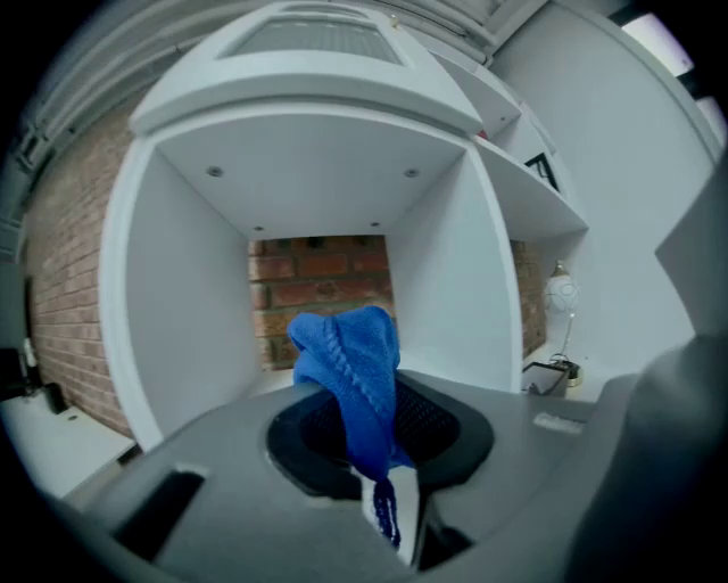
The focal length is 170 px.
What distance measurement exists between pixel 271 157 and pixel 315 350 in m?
0.151

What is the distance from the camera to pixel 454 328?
180 millimetres

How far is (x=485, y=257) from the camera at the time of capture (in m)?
0.132

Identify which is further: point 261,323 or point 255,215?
point 261,323

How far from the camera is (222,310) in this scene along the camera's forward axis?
0.547 feet

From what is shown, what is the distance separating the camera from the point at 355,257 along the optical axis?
0.399 meters

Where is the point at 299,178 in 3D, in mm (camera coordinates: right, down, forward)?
(-67, -108, 143)

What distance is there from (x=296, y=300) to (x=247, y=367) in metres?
0.180

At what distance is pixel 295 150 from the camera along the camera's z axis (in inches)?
4.30

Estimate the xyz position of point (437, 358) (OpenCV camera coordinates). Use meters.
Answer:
(0.093, 0.094, 0.215)

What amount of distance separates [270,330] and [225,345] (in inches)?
7.32

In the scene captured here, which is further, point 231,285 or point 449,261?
point 231,285

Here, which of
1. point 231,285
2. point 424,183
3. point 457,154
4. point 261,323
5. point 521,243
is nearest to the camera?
point 457,154

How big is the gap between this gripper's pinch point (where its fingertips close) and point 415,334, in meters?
0.171

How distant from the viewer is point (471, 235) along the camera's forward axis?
14.2cm

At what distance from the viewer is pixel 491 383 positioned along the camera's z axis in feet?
0.428

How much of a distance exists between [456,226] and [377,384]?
16.0cm

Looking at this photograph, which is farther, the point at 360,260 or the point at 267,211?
the point at 360,260

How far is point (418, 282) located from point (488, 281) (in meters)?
0.116

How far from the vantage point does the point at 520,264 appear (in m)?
0.589

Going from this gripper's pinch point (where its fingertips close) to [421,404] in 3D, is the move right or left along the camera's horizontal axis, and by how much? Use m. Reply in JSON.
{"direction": "right", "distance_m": 0.018}

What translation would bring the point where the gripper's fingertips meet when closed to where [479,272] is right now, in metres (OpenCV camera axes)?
(0.092, -0.068, 0.030)

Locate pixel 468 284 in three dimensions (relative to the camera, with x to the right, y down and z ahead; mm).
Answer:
(98, -5, 155)

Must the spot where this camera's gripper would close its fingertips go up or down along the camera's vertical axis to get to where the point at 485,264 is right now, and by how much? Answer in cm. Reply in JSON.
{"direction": "up", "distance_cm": 7.5}

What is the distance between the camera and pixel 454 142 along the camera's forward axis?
0.373 ft

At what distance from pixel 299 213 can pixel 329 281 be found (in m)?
0.189

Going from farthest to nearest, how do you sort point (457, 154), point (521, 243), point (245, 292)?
point (521, 243) → point (245, 292) → point (457, 154)
